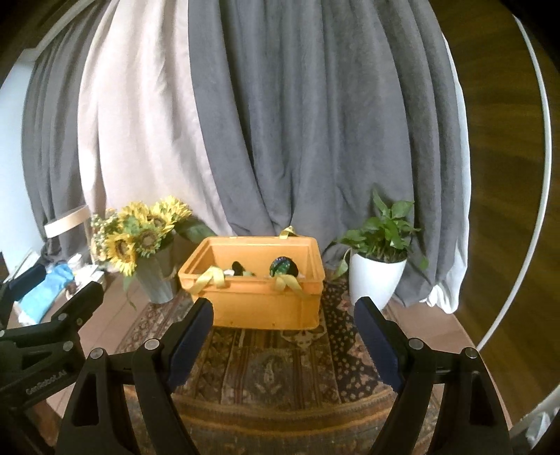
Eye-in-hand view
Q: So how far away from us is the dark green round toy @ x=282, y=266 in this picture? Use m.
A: 0.454 meters
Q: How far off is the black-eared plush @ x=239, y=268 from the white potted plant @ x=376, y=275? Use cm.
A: 33.7 centimeters
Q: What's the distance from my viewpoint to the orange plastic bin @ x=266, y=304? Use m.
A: 0.418 meters
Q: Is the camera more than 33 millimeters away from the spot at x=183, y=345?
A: yep
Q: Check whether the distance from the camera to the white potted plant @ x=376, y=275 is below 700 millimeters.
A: yep
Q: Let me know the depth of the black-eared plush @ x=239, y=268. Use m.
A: 0.549 meters
